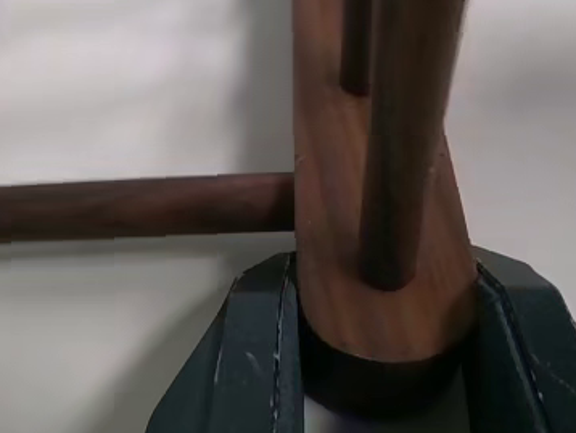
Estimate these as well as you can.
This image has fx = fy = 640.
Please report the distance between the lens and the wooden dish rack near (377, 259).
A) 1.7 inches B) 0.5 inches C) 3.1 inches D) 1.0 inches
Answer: C
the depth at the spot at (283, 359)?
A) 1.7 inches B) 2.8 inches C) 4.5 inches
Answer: B
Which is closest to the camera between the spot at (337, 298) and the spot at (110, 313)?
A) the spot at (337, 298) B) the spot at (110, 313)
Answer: A
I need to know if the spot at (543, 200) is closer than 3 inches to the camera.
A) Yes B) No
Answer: B
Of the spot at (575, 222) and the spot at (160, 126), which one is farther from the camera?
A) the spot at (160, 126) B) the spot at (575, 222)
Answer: A
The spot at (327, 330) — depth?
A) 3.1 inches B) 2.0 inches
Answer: A
